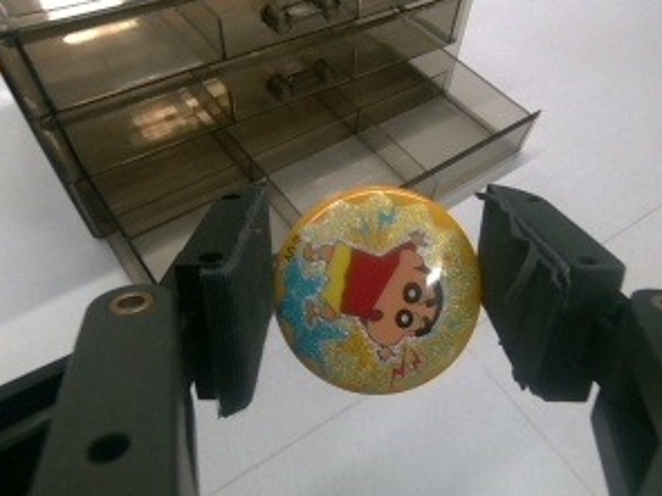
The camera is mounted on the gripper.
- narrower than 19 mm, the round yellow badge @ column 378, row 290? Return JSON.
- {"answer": false}
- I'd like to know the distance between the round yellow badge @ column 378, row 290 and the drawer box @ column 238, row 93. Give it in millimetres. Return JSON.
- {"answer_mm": 158}
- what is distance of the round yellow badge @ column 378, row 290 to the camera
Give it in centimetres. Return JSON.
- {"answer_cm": 10.3}
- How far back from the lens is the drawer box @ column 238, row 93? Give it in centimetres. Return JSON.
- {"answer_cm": 22.4}
